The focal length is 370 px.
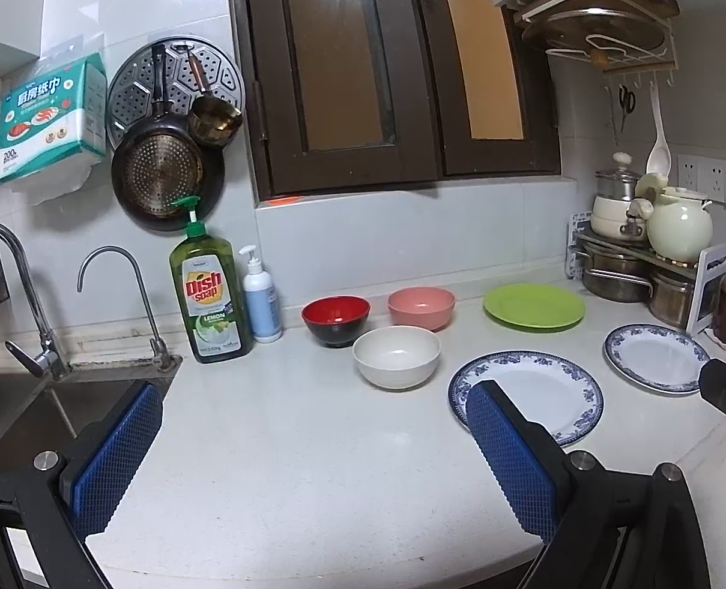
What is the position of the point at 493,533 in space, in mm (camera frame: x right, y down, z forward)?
(128, 220, 275)

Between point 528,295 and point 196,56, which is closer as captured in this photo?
point 196,56

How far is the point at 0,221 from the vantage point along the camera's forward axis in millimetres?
528

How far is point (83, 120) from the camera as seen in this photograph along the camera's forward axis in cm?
43.8

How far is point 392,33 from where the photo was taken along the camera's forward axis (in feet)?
1.879

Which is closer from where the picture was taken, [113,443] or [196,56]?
[113,443]

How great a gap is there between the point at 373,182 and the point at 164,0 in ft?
1.906

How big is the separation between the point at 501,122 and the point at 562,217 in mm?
274

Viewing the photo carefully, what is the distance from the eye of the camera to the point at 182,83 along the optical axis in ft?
1.767

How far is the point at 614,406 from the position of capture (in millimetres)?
401

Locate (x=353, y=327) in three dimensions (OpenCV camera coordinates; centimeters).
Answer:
(-1.5, 5.6, 61.6)

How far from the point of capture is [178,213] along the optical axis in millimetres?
596

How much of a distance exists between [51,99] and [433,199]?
0.775m

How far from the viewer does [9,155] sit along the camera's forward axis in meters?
0.402

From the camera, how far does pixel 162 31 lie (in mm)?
498

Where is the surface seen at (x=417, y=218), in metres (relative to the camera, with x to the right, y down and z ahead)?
(0.113, -0.152, 0.734)

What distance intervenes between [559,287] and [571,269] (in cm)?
7.4

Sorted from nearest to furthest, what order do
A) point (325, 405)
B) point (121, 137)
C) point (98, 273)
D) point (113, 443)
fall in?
point (113, 443) → point (325, 405) → point (121, 137) → point (98, 273)

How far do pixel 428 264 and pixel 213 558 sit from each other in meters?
0.659

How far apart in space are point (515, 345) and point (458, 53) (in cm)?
63.7

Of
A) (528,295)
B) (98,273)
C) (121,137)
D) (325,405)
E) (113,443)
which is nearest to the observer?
(113,443)

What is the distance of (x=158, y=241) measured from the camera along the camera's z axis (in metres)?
0.639
